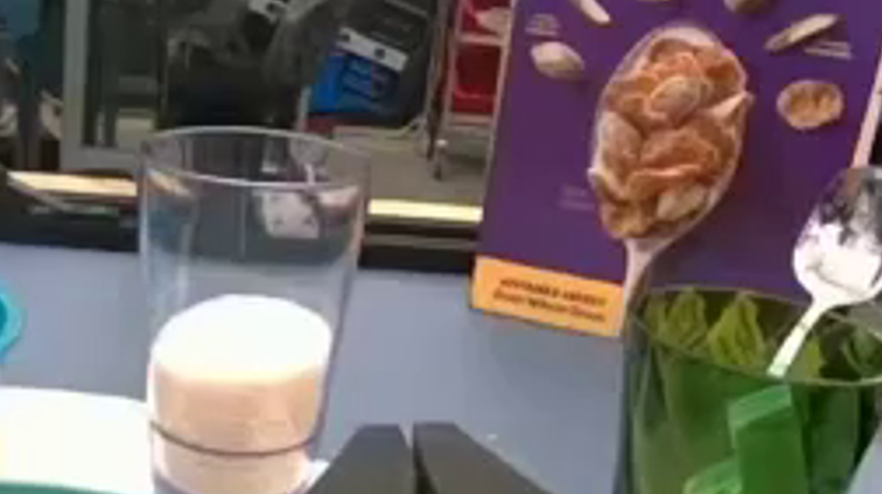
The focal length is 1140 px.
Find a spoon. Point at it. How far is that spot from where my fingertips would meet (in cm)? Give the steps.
Where the fingertips would meet: at (402, 464), depth ≈ 10.9 cm
Spoon: at (852, 243), depth ≈ 39.3 cm
Forward = object depth − fingertip depth = 39.3 − 10.9 = 28.4 cm
Right of the fingertips ≈ 18.4 cm
Down from the fingertips ≈ -2.8 cm
Straight-line distance = √(forward² + right² + down²) = √(28.4² + 18.4² + (-2.8)²) = 34.0 cm
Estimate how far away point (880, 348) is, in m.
0.380
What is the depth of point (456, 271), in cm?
76.1
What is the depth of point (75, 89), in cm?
307.1
